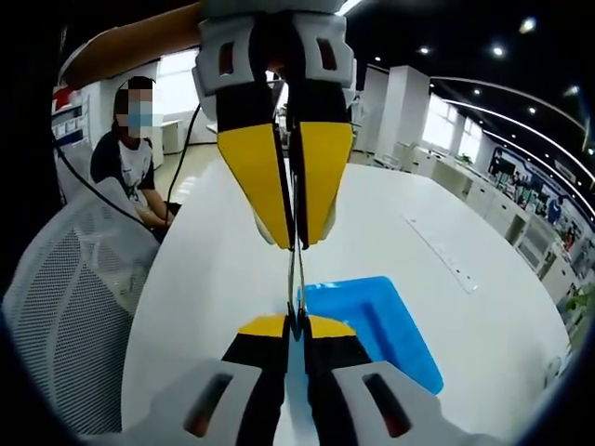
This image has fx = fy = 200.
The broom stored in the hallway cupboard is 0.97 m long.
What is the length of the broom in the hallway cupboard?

The broom is 0.97 m long.

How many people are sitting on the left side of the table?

One person

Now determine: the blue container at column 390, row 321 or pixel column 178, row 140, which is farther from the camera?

pixel column 178, row 140

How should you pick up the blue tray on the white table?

Grip it firmly by its rim and keep it level as you lift.

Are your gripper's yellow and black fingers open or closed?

The fingers are closed, with their tips together.

